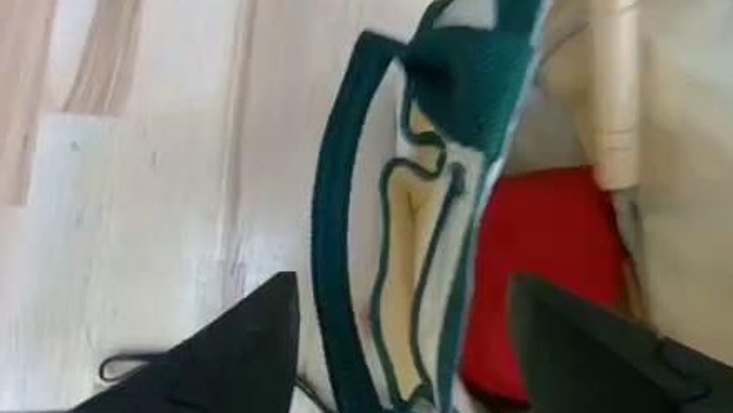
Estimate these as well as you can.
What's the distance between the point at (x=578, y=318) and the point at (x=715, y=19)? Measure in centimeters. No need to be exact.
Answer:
14
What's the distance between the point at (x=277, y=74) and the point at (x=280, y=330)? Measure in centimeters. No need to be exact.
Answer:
20
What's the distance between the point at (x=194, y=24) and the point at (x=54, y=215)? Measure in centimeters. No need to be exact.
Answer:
12
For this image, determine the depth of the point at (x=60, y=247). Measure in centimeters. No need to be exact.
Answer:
26
